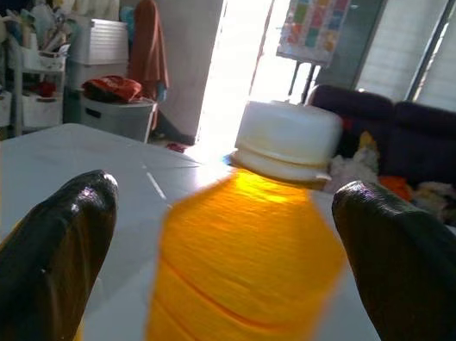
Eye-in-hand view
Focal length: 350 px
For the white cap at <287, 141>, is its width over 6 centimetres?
No.
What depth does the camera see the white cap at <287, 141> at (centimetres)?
9 centimetres or so.
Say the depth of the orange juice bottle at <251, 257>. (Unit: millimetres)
That's 95 millimetres.
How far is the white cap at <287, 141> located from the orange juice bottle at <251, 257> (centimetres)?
Straight line: 3 centimetres.
